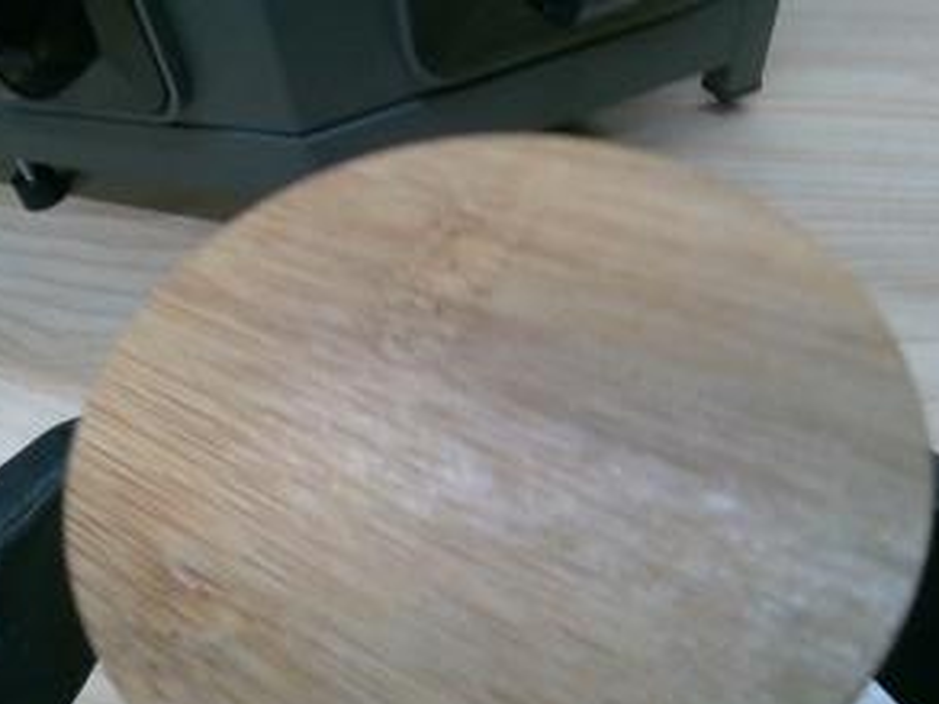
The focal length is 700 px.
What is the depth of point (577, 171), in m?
0.071
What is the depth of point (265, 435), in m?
0.060
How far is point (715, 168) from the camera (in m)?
0.201
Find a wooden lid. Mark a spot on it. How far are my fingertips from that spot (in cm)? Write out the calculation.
Where the fingertips would meet: at (455, 439), depth ≈ 11.2 cm
Wooden lid: at (500, 493), depth ≈ 5.4 cm
Ahead = object depth - fingertip depth = 5.4 - 11.2 = -5.8 cm
Right of the fingertips ≈ -0.1 cm
Down from the fingertips ≈ 0.0 cm
Distance = √(ahead² + right² + down²) = √((-5.8)² + (-0.1)² + 0.0²) = 5.8 cm
